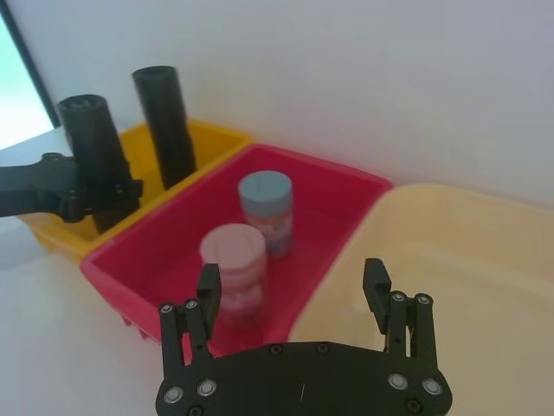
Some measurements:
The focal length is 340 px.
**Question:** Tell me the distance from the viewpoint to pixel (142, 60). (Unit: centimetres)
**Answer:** 51.6 cm from the camera.

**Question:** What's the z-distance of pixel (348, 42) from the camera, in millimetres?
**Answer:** 326 mm from the camera.

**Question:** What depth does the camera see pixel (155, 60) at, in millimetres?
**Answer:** Approximately 500 mm.

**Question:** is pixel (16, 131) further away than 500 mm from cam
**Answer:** Yes.

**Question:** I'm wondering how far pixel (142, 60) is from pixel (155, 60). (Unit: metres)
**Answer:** Roughly 0.031 m.

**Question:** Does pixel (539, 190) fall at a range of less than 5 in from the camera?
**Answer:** No.

